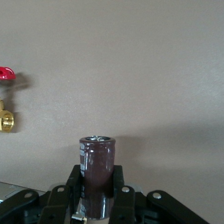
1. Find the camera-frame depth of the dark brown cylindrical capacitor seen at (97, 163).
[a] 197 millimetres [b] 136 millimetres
[b] 136 millimetres
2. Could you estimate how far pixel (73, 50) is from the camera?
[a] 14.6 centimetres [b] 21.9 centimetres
[b] 21.9 centimetres
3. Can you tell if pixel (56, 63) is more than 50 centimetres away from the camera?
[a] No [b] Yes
[a] No
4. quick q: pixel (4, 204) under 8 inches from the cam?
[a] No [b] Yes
[b] Yes
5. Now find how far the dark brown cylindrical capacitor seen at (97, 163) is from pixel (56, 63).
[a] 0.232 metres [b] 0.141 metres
[b] 0.141 metres
